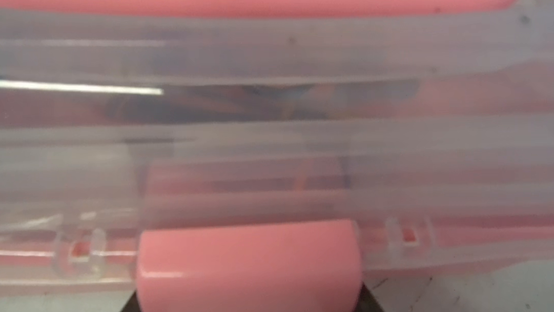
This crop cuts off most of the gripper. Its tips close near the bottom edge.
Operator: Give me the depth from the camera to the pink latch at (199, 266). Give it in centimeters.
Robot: about 6.7 cm
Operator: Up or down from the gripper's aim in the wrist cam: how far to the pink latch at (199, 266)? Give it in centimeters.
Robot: 3.3 cm up
